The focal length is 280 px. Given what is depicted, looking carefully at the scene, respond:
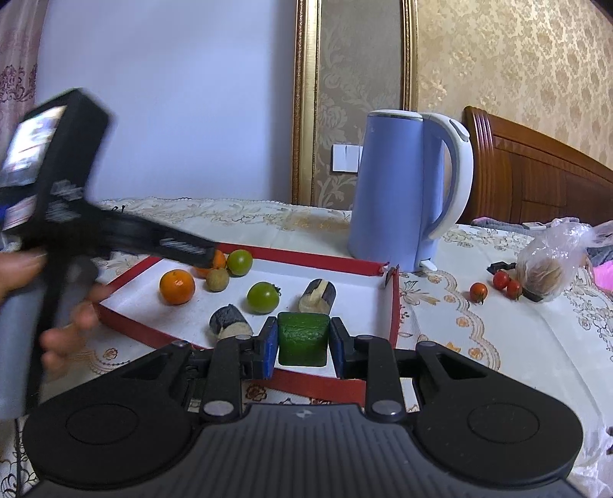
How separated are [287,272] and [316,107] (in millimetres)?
667

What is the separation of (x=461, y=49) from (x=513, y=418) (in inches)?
48.35

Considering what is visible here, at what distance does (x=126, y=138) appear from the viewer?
3.014 feet

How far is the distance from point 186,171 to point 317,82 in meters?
0.57

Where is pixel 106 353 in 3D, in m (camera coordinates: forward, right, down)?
(0.232, -0.202, 0.101)

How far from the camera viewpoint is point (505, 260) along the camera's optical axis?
0.45m

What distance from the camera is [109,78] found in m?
0.80

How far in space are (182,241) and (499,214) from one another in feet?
3.62

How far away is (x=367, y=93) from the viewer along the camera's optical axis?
80.9 centimetres

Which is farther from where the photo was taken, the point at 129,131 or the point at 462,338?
the point at 129,131

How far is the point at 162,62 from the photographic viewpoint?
0.81m

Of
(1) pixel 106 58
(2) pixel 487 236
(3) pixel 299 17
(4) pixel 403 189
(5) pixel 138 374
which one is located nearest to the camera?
(5) pixel 138 374

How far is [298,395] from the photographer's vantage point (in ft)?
0.70

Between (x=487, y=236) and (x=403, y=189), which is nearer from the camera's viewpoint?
(x=403, y=189)

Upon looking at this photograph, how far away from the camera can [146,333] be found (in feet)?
0.77

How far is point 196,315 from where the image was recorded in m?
0.30

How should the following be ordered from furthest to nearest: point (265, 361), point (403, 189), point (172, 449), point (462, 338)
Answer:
point (403, 189) > point (462, 338) > point (265, 361) > point (172, 449)

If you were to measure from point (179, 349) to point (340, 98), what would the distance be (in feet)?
3.02

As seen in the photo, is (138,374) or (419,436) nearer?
(419,436)

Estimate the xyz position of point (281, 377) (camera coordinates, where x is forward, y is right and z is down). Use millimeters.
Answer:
(205, -17, 94)

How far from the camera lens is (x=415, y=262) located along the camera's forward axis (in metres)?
0.40

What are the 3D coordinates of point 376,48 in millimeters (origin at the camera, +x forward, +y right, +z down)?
(742, 244, -683)

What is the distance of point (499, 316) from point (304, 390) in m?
0.27
